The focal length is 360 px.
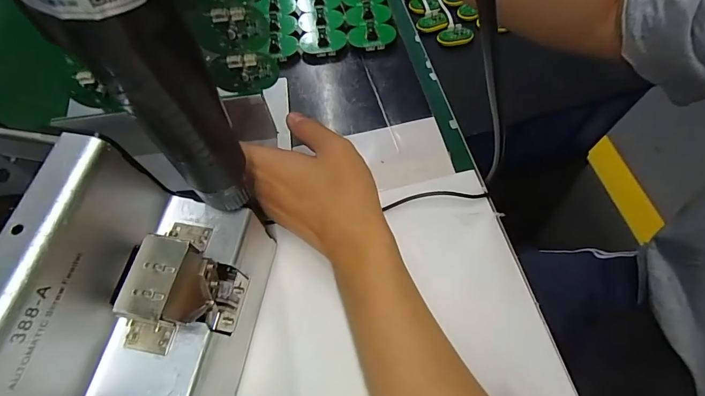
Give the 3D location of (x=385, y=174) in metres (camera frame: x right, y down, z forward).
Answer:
(0.031, -0.022, 0.333)

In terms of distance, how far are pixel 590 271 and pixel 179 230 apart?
43.9 cm

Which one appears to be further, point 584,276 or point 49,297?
point 584,276

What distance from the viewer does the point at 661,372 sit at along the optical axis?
30.9 centimetres

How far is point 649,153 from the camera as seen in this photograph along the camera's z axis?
1.048 m

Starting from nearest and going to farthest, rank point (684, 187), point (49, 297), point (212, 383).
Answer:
point (49, 297) < point (212, 383) < point (684, 187)

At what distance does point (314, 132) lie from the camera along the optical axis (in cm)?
27.5

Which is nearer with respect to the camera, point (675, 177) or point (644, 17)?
point (644, 17)

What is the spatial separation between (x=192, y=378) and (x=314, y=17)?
375mm

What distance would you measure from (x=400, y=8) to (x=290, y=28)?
0.130 metres

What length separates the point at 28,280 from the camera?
155mm

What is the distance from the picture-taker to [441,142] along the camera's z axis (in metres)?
0.344

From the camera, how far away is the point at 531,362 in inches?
10.07

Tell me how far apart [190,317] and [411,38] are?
356 millimetres

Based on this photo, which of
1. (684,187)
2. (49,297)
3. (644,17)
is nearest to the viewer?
(49,297)

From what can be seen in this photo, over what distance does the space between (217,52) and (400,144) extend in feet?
0.574

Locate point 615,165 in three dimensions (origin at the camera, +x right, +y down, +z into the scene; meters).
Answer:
(0.752, -0.093, 1.039)

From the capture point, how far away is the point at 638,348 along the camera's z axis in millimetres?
329

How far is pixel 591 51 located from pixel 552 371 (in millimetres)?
258

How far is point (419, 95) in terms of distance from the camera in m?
0.370

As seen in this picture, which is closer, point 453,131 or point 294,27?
point 453,131

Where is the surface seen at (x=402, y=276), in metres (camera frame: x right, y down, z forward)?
(0.033, 0.052, 0.237)

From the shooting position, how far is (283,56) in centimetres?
39.7
